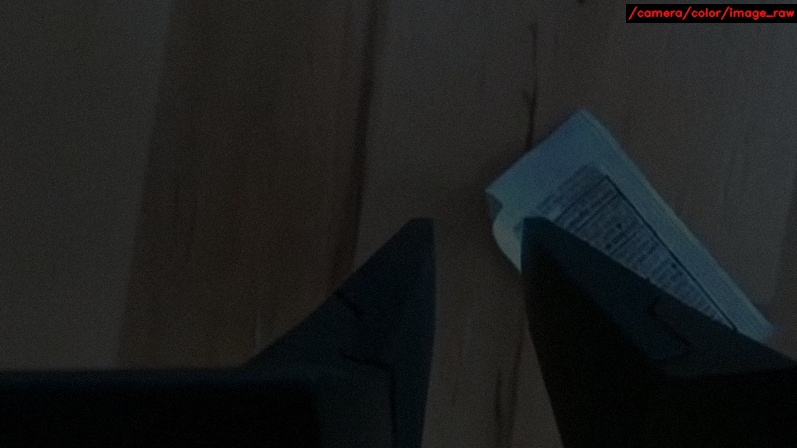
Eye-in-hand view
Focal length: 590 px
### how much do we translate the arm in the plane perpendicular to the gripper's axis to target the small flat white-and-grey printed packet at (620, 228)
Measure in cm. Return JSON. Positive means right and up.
{"right_cm": 2.6, "up_cm": 0.0}

